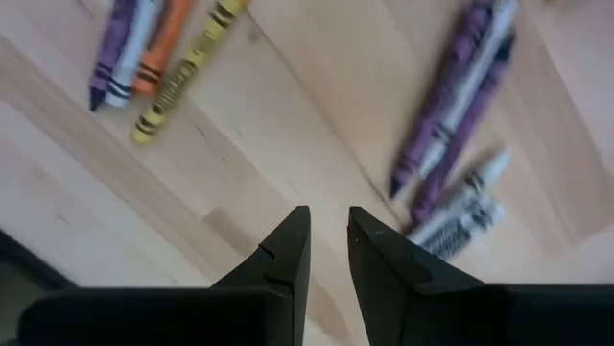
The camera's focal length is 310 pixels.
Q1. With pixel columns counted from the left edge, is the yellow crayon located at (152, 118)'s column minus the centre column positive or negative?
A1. Negative.

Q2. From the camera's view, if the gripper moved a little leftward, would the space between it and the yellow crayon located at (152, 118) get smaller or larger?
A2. Smaller.

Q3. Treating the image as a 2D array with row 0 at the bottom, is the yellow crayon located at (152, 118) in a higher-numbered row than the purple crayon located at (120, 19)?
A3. No.

